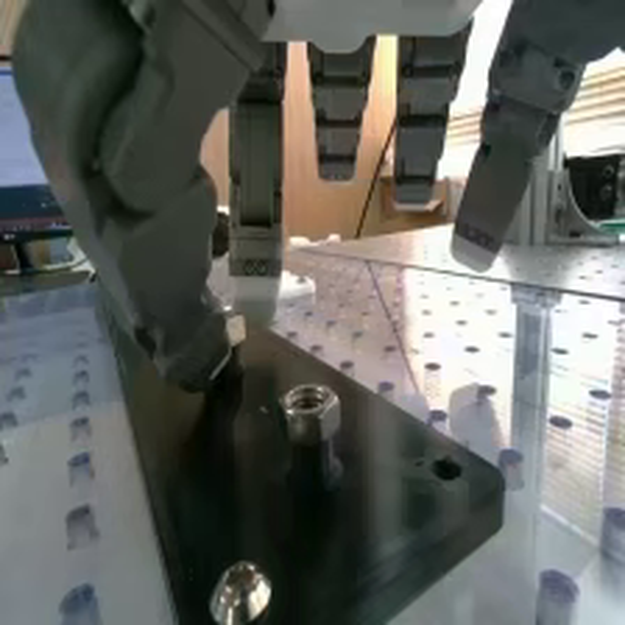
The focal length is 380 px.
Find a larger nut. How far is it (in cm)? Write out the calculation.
Pixel: (313, 414)
Edges: (285, 415), (339, 415)
Size in the image = 339 - 285 = 54 px
Real size ~ 1.2 cm
Depth = focal length * real size / size in the image = 380 * 1.2 / 54 = 8.4 cm
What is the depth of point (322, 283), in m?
0.320
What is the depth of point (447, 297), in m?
0.250
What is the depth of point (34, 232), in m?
0.897
